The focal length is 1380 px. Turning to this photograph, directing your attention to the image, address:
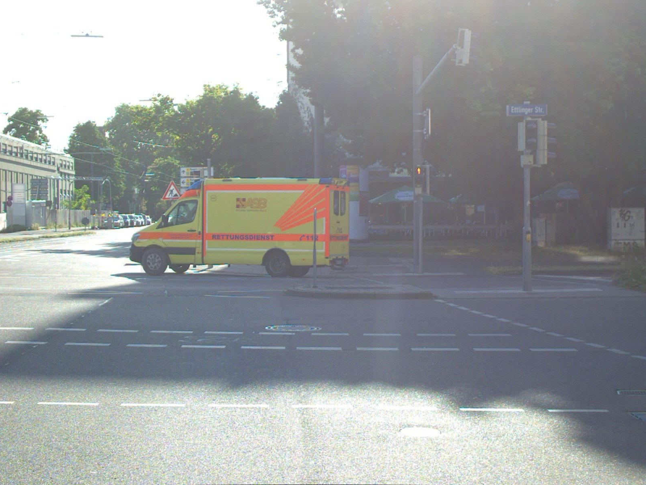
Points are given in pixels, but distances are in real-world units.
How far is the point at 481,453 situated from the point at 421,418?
159 centimetres

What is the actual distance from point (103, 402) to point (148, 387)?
1112 mm

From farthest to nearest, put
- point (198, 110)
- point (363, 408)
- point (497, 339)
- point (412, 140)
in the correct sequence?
point (198, 110) → point (412, 140) → point (497, 339) → point (363, 408)

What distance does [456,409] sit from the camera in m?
11.6

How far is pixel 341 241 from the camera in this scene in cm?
3751

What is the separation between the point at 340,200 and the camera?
123ft

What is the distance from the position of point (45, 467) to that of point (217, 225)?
2993 cm

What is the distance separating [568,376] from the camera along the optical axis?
14118 millimetres

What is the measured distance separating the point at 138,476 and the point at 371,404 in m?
3.73

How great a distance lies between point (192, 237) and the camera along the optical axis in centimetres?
3886

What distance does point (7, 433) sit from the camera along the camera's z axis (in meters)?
9.95

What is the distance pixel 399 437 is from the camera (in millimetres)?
10065

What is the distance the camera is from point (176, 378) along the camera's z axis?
13348 mm

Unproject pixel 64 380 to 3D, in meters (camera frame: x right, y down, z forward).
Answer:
(-2.44, 1.30, 13.05)

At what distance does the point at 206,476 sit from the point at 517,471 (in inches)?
77.9

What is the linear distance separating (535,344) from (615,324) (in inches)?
115

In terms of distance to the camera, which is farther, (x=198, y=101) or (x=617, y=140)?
(x=198, y=101)

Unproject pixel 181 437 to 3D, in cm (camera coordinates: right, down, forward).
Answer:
(-100, 137, 979)

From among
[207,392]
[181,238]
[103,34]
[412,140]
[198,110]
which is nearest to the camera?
[207,392]

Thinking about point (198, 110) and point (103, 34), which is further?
point (198, 110)

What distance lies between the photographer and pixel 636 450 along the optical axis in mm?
9701

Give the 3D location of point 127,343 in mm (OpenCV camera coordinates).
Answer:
(-2350, 1209, 16635)

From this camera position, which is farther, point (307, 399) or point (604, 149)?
point (604, 149)
